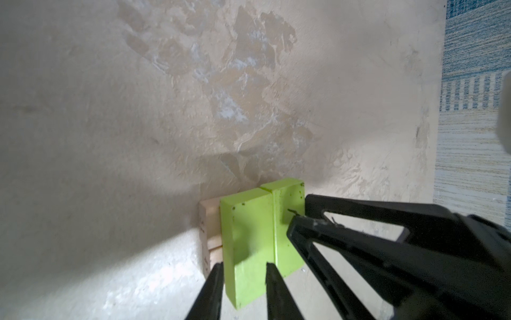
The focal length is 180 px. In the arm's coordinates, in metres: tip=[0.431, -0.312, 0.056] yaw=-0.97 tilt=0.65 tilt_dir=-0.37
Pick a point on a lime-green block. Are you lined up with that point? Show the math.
Lime-green block: at (245, 208)
Going straight down, the gripper lands at: (236, 249)
Error right in the picture: about 0.007 m
Error up in the picture: about 0.022 m
Picture right, in the arm's axes = (cos(yaw), sin(yaw)) = (cos(-0.97), sin(-0.97)) = (0.565, -0.825)
Picture up, in the arm's axes = (-sin(yaw), cos(yaw)) = (0.825, 0.565)
Move = error right * picture right + error up * picture up = 0.007 * (0.565, -0.825) + 0.022 * (0.825, 0.565) = (0.022, 0.007) m
Target = tip + move = (0.431, -0.312) + (0.022, 0.007) = (0.453, -0.305) m
Length of the move = sqrt(0.022^2 + 0.007^2) = 0.023 m
Lined up (within 0.02 m)? 0.023 >= 0.02, so no
